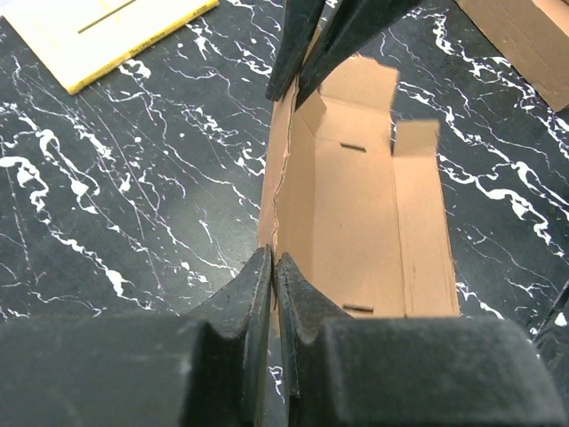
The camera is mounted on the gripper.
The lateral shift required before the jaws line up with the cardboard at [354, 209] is 7.7 cm right.
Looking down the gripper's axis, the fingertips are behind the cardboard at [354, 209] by 14.8 cm.
